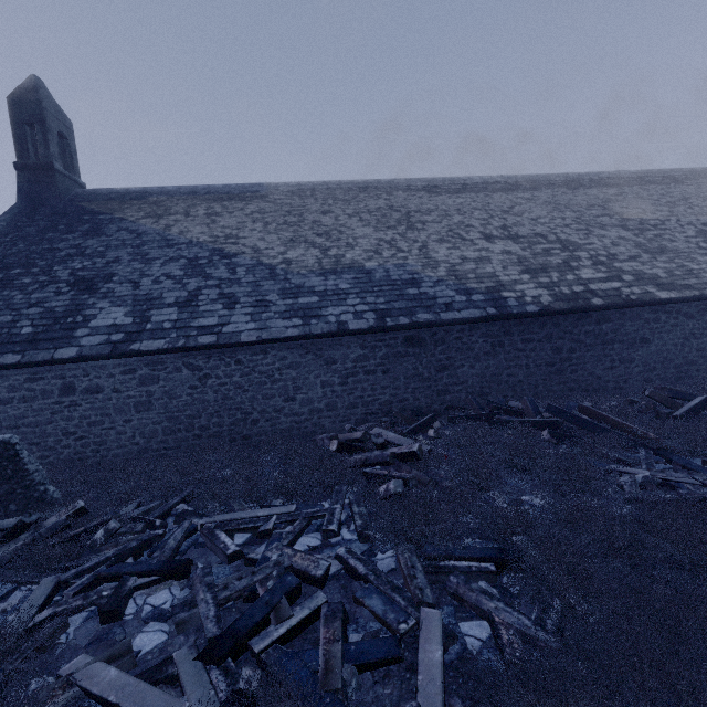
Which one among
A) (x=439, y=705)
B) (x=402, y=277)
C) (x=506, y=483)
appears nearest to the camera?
(x=439, y=705)

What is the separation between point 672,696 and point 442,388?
7301mm

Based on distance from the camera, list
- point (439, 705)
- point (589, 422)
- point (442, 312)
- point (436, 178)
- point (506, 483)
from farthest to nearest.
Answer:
point (436, 178), point (442, 312), point (589, 422), point (506, 483), point (439, 705)

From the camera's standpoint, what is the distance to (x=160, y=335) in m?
8.52

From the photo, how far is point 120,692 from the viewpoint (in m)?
2.85

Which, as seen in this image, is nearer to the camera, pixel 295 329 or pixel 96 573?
pixel 96 573

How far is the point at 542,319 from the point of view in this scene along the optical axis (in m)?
9.86

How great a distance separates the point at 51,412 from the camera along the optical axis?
8.16 m

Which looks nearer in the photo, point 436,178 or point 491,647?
point 491,647

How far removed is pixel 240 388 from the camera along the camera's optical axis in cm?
875

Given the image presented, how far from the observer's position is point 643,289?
410 inches

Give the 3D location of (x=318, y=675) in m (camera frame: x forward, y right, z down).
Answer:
(2.87, -0.28, 2.61)

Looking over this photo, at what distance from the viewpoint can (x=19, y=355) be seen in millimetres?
7938

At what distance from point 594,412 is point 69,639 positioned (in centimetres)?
924

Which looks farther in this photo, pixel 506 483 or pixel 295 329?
pixel 295 329

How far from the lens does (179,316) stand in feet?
29.5

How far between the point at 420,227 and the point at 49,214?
12.9 meters

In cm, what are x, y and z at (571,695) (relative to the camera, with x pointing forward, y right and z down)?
(235, 145, 227)

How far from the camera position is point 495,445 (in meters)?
6.95

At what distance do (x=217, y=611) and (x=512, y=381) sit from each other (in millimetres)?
8718

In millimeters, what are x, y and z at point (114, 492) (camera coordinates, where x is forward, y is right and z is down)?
(6609, -4472, 2592)

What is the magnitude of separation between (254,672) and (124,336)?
7826 millimetres

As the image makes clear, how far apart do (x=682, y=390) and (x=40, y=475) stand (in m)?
14.2
